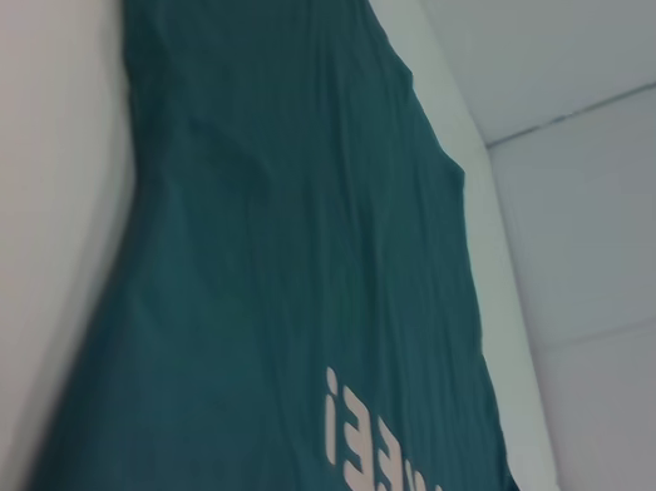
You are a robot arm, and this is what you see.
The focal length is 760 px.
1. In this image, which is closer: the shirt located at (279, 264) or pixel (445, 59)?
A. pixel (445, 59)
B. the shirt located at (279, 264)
B. the shirt located at (279, 264)
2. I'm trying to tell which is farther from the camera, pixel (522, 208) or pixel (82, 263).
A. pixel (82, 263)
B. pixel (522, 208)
B. pixel (522, 208)
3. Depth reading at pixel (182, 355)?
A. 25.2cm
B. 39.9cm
A. 25.2cm
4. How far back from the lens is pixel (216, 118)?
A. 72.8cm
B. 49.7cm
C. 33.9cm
C. 33.9cm
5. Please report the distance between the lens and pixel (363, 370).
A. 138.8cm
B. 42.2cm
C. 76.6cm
B. 42.2cm
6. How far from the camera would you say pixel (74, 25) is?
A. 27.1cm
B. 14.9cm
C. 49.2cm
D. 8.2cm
A. 27.1cm
